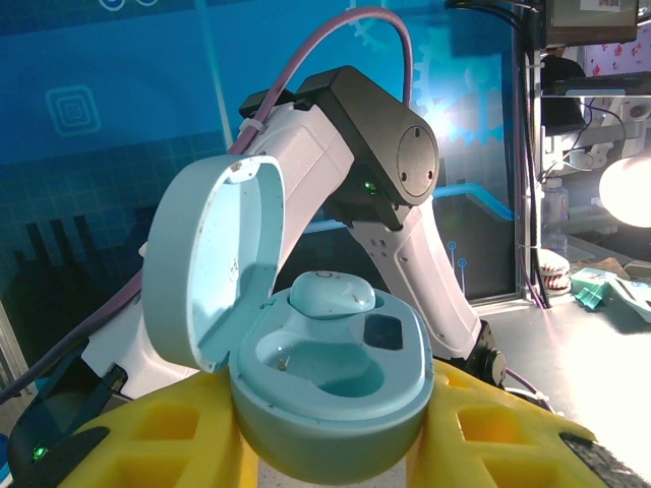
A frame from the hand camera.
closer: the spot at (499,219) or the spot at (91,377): spot at (91,377)
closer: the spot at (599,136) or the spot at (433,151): spot at (433,151)
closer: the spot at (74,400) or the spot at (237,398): spot at (237,398)
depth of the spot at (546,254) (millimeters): 766
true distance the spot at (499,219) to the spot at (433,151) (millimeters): 535
